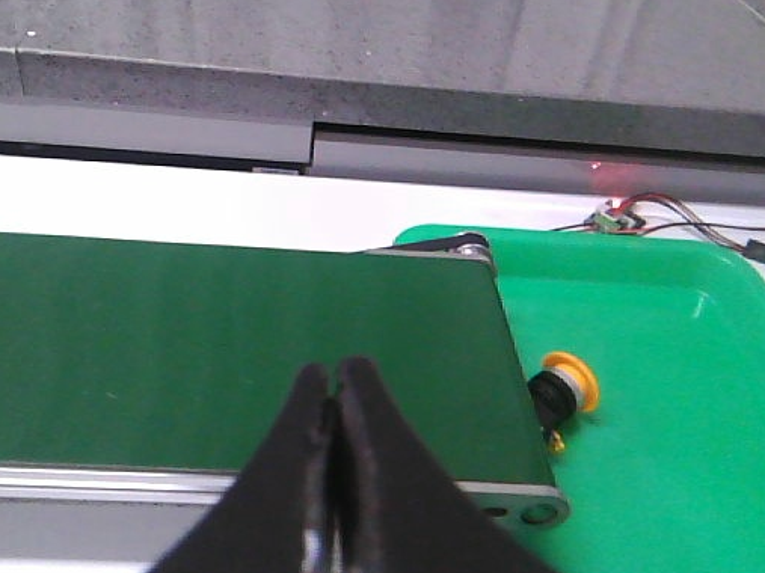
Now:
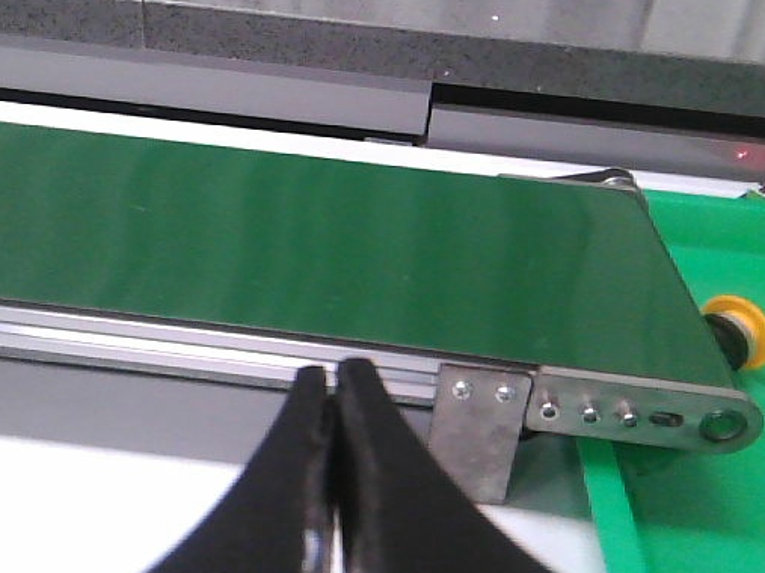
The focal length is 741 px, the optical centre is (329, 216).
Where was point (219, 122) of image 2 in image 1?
[105, 159]
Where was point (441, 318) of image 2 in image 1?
hidden
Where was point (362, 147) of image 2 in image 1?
[251, 183]
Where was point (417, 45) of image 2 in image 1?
[296, 89]
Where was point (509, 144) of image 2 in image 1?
[387, 167]
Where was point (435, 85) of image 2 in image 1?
[315, 123]
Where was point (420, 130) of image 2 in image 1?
[305, 158]
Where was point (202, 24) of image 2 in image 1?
[81, 72]
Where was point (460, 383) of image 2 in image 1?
hidden
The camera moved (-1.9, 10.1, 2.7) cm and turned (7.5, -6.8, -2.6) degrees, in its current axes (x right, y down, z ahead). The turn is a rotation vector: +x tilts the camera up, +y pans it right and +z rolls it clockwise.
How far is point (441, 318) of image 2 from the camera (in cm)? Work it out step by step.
Same point in image 1: hidden, so can't triangulate
Depth by eye ≈ 29.0 cm
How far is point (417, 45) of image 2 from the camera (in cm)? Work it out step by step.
Same point in image 1: (296, 89)
Lens distortion: small
Corrected for the turn = (296, 89) rotated by (-7.5, 6.8, 2.6) degrees = (388, 188)
Parallax in y = 188 − 45 = 143 px
Pixels from centre = 188 − 216 = -28 px
Depth = (focal length × move down − pixels from centre × move ahead) ÷ parallax = (741 × 10.1 − (-28) × 2.7) ÷ 143 = (7484.1 − (-75.6)) ÷ 143 = 7559.7 ÷ 143 = 52.9 cm
